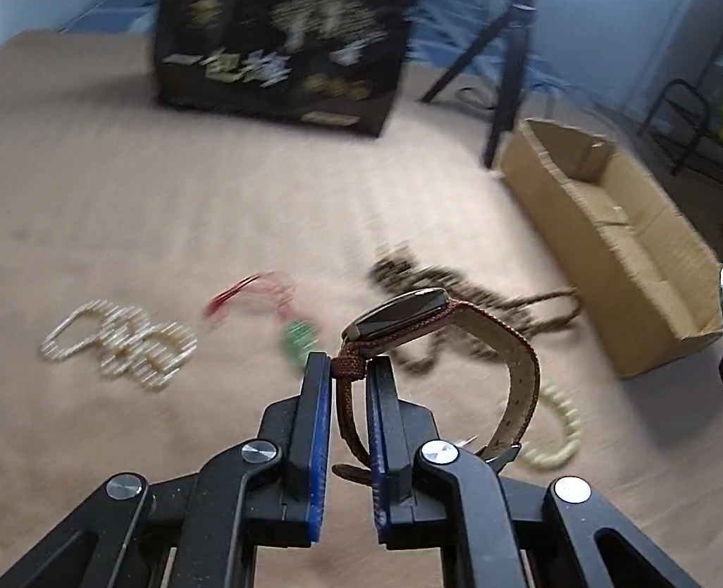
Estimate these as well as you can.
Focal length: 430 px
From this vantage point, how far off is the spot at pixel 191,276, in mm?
roughly 255 mm
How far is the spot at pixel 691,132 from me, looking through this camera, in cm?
roughly 188.8 cm
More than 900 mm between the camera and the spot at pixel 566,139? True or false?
false
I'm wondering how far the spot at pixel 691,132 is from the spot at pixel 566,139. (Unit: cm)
roughly 240.4 cm
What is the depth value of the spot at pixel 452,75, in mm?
roughly 456 mm
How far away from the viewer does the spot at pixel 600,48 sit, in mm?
roughly 1581 mm
